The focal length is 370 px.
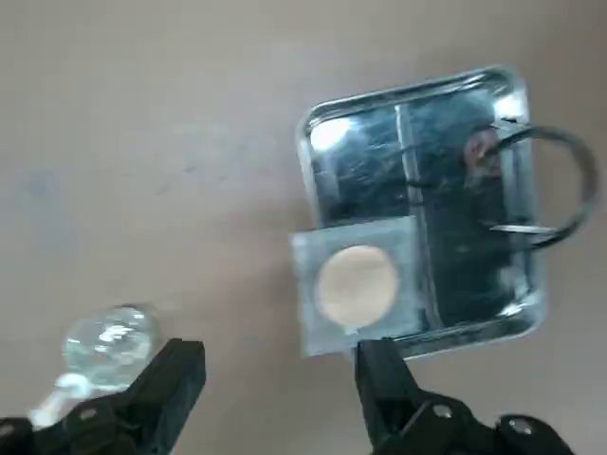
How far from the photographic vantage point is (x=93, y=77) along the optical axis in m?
0.342

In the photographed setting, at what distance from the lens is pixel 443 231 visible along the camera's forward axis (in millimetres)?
369

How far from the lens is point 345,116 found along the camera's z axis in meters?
0.347

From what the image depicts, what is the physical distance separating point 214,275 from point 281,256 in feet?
0.234

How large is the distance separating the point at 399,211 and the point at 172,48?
0.870 feet

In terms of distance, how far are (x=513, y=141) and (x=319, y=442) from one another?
378 mm

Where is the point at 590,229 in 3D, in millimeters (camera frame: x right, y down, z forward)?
(289, -2, 370)

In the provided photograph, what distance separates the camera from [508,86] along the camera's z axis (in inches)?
12.95

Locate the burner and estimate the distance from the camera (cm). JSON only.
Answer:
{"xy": [107, 341], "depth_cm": 38.8}

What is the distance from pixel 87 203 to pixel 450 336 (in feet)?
1.290

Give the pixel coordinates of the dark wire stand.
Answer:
[540,186]

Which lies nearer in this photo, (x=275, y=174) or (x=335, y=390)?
(x=275, y=174)

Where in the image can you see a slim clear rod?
(411, 160)

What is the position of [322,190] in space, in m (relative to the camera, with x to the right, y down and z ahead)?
(0.016, -0.040, 0.360)

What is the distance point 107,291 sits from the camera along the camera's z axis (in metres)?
0.379

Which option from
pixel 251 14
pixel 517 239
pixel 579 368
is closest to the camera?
pixel 251 14

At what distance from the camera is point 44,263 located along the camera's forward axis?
14.72 inches

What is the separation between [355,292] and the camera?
14.20 inches

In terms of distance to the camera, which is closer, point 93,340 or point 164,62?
point 164,62

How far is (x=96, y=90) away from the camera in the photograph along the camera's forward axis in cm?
34.4
